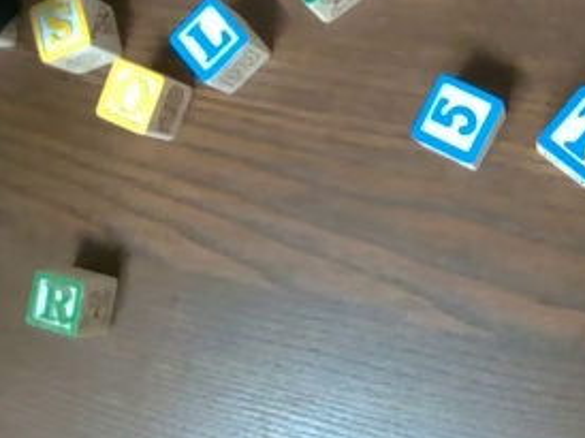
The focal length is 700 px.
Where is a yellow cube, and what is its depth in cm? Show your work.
Pixel: (75, 35)
Edge pixels: (36, 45), (113, 19)
Size in pixels = sqrt((113 - 36)^2 + (45 - 19)^2) = 81 px
Physical size ≈ 4.1 cm
Distance = focal length * physical size / size in pixels = 700 * 4.1 / 81 = 35.4 cm
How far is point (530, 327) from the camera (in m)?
0.312
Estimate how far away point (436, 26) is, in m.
0.323
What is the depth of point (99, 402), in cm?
37.4
